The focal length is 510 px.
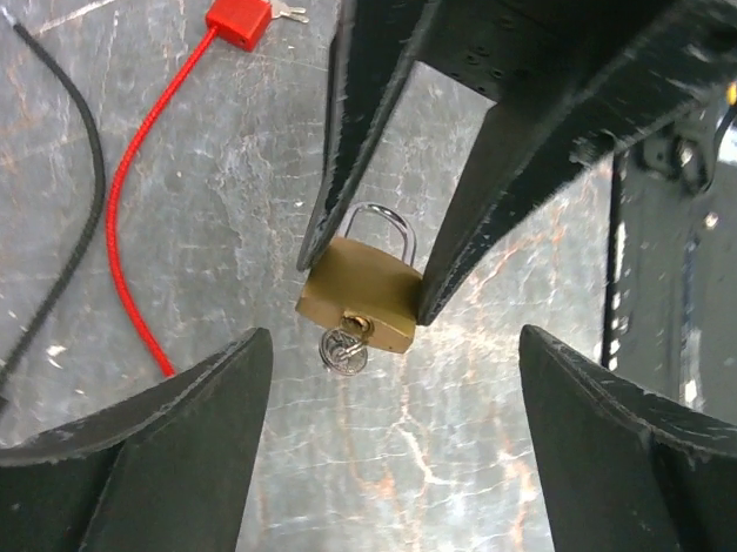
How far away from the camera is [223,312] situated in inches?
12.08

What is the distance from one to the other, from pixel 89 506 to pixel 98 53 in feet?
1.141

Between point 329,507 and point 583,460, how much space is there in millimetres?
227

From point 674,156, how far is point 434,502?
0.321 metres

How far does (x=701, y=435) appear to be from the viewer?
0.070 metres

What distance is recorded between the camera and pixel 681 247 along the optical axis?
37.6 cm

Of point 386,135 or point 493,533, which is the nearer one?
point 493,533

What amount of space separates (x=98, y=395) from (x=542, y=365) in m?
0.253

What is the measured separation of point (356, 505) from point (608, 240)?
25.6cm

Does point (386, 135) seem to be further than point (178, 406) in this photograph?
Yes

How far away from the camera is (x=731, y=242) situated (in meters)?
0.384

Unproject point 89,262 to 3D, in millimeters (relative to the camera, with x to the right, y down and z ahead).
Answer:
(-160, -8, 301)

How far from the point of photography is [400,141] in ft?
1.170

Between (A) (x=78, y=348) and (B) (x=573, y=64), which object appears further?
(A) (x=78, y=348)

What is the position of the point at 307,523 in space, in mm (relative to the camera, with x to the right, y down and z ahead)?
(-34, 138, 286)

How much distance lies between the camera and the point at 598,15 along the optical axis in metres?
0.107

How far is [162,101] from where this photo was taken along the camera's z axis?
32.9cm

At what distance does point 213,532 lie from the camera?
0.341 feet

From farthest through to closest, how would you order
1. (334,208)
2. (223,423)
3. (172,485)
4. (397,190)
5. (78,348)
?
(397,190)
(78,348)
(334,208)
(223,423)
(172,485)

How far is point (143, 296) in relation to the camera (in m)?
0.301

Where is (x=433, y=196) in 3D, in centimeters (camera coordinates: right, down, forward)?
(4.5, -5.5, 35.1)

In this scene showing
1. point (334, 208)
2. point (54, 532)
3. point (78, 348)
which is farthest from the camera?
point (78, 348)

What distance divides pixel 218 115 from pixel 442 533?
296 millimetres
